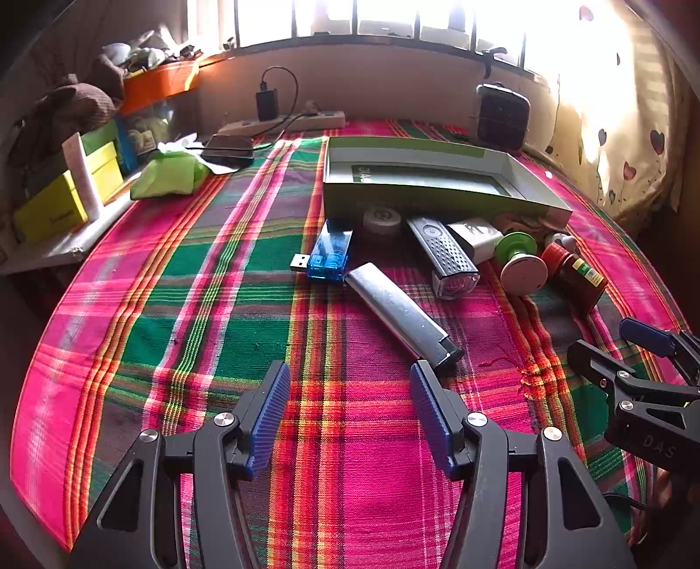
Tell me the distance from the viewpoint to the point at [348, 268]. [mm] Maybe 176 millimeters.
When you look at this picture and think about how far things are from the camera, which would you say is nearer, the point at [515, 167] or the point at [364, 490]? The point at [364, 490] sits closer.
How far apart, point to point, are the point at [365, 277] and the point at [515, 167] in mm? Somewhere around 285 millimeters.
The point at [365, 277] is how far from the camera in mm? Close to 156 millimeters.
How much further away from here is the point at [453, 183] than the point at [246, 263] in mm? I'd say 91 millimeters.
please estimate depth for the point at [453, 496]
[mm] I'd say 85 millimeters.
